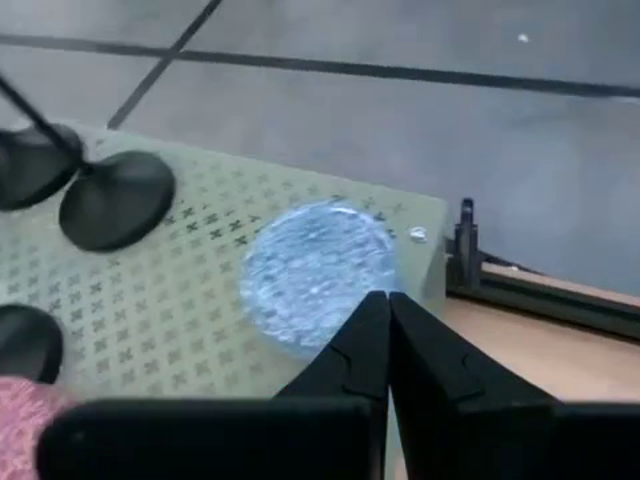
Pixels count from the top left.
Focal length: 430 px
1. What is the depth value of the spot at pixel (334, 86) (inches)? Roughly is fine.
About 69 in.
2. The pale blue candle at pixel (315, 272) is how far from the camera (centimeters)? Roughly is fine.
About 16 cm.
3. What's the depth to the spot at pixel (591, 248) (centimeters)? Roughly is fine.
About 116 cm.
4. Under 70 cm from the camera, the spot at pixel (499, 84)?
No.
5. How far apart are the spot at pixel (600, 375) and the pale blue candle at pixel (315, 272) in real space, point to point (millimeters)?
About 231 mm.
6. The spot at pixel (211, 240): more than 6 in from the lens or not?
Yes.
